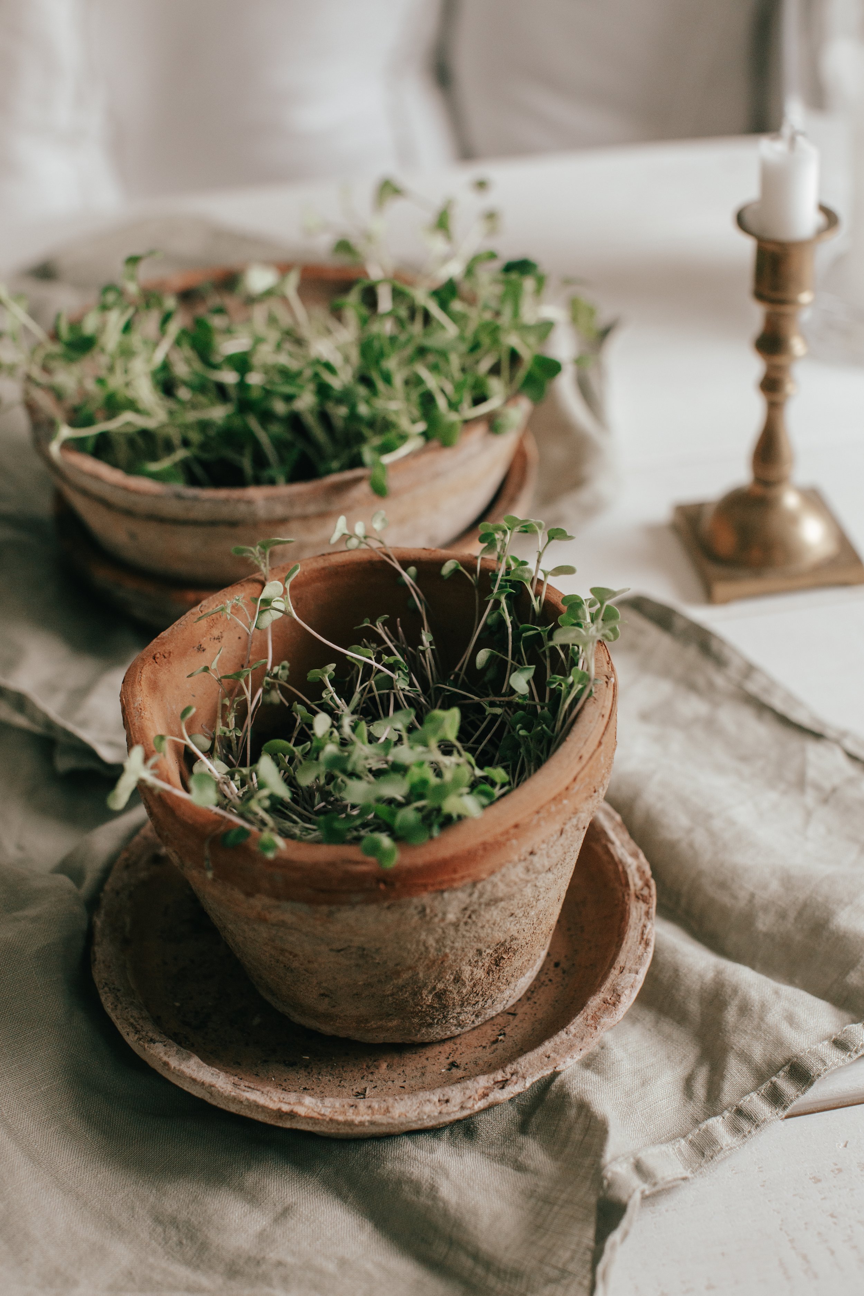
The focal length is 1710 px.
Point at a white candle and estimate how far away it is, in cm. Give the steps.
Location: (788, 187)
Opposite edges: (786, 126), (788, 241)
Apparent size = √((788 - 786)² + (241 - 126)²) = 115 px
Real size ≈ 4.4 cm
Distance from the camera = focal length × real size / apparent size = 1710 × 4.4 / 115 = 65.4 cm
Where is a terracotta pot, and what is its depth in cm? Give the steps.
Location: (273, 511)
Opposite edges: (72, 507), (507, 468)
Apparent size = √((507 - 72)² + (507 - 468)²) = 437 px
Real size ≈ 17.0 cm
Distance from the camera = focal length × real size / apparent size = 1710 × 17.0 / 437 = 66.5 cm
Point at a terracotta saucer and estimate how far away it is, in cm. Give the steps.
Location: (338, 1073)
Opposite edges: (109, 1015), (637, 988)
Apparent size = √((637 - 109)² + (1015 - 988)²) = 529 px
Real size ≈ 16.8 cm
Distance from the camera = focal length × real size / apparent size = 1710 × 16.8 / 529 = 54.3 cm
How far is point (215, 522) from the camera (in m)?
0.653
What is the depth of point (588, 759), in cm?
49.6
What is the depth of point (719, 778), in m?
0.641
